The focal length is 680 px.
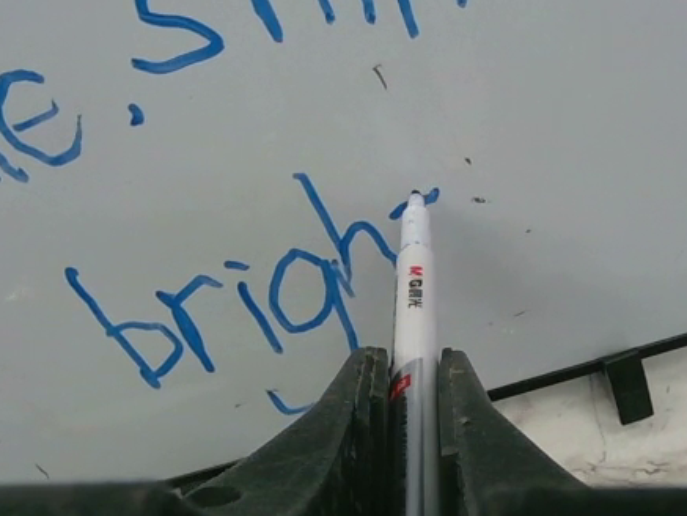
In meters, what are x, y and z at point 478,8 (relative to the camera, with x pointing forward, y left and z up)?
(0.177, -0.036, 0.065)

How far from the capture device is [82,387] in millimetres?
244

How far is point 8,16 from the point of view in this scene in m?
0.18

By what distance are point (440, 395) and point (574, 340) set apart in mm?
135

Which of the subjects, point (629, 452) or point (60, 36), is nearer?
point (60, 36)

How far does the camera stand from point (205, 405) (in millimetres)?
248

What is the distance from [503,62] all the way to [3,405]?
20.0cm

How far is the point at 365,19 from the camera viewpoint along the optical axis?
17.9 cm

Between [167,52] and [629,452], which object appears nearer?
[167,52]

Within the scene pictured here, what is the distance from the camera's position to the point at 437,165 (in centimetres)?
20.0

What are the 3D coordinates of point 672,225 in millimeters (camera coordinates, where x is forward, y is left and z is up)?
(208, -106, 11)

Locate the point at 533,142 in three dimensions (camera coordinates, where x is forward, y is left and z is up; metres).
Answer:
(0.195, -0.056, 0.034)

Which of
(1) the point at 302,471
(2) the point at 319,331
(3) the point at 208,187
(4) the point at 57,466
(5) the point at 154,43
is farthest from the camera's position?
(4) the point at 57,466

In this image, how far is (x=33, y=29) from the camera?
18.4 cm

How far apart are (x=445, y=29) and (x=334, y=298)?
9.1cm

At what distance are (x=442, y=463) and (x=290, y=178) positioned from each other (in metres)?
0.13

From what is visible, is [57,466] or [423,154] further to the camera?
[57,466]

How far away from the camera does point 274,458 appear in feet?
0.28

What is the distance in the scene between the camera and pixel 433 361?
0.442 feet

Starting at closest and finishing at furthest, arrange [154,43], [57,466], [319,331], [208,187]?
[154,43] < [208,187] < [319,331] < [57,466]

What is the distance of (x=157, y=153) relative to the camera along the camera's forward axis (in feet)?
0.66

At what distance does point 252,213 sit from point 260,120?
0.095ft

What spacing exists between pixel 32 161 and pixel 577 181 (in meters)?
0.16
